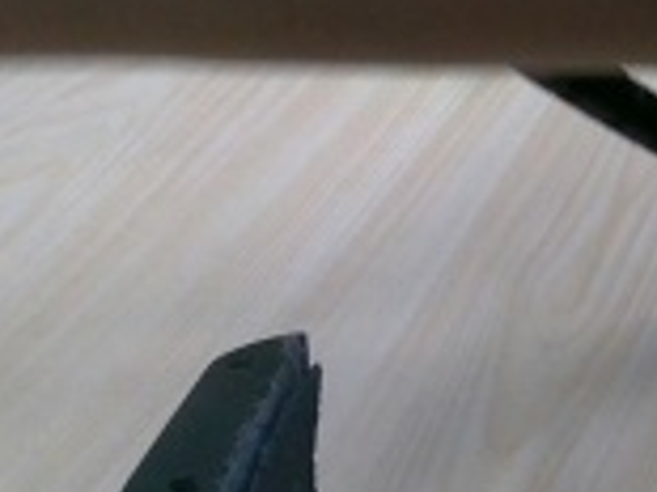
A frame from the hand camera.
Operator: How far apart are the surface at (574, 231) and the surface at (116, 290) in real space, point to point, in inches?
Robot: Somewhere around 5.1 in.
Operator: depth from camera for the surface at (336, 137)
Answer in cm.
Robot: 30.9 cm.
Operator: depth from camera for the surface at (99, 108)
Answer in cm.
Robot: It's roughly 32.7 cm from the lens.
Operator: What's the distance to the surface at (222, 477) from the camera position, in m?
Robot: I'd estimate 0.075 m.
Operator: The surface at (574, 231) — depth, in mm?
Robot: Approximately 268 mm.
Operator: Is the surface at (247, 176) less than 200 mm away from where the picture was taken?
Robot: No
